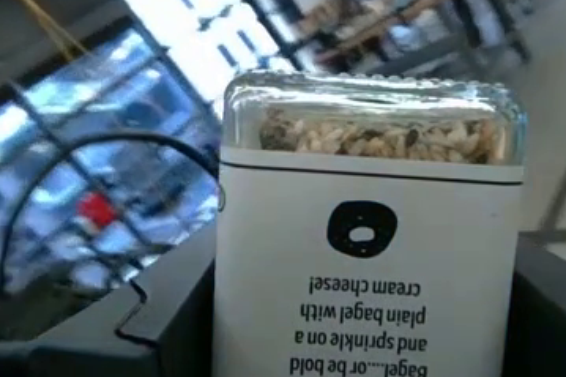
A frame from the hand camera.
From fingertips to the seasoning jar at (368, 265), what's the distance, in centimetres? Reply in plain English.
The distance separating the seasoning jar at (368, 265) from the fingertips is 3.9 centimetres.

